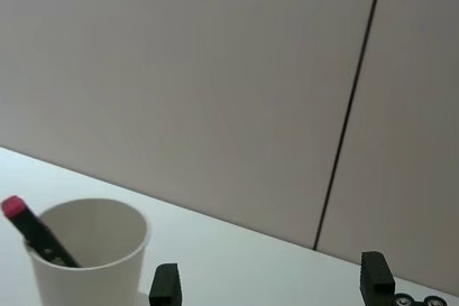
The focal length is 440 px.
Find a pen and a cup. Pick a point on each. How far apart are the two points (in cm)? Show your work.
Pen: at (36, 233), depth ≈ 29.9 cm
Cup: at (103, 233), depth ≈ 37.0 cm
Difference across the image ≈ 2.6 cm
Depth difference = 37.0 − 29.9 = 7.1 cm
Total distance = √(difference across the image² + depth difference²) = √(2.6² + 7.1²) = 7.6 cm
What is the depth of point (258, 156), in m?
0.511
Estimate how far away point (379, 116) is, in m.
0.445
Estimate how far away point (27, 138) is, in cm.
62.1
